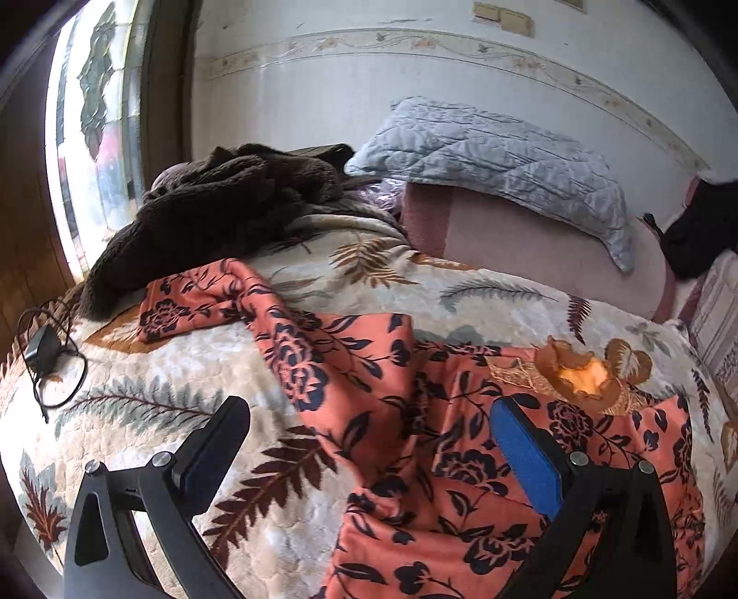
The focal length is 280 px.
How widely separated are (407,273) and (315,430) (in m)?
0.330

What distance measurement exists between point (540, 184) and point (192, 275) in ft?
1.901

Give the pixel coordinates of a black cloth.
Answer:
(701, 230)

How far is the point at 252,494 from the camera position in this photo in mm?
162

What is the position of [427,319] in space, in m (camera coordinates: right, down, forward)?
(0.077, 0.003, 0.362)

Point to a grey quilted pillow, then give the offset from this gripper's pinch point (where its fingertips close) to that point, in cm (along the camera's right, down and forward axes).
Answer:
(489,156), offset (21.3, -31.6, 27.4)

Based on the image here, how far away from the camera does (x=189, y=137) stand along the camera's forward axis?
74.2 centimetres

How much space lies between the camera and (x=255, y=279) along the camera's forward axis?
27.6cm

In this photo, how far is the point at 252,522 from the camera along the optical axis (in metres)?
0.146

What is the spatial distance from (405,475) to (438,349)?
6.00 inches

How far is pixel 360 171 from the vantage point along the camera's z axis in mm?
478

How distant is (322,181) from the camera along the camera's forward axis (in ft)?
1.721

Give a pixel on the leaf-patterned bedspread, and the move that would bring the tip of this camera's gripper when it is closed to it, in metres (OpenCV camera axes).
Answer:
(151, 414), offset (-0.199, 0.056, 0.064)

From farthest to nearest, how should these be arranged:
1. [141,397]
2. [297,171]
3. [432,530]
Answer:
1. [297,171]
2. [141,397]
3. [432,530]

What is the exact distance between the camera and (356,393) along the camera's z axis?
0.640 feet

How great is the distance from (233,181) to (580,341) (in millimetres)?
611

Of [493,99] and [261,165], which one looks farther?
[493,99]

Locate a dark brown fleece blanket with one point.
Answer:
(221, 207)

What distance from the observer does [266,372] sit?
23.8 centimetres

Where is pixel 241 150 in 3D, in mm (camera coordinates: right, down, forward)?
(-248, -328, 447)

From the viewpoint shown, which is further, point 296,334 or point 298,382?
point 296,334
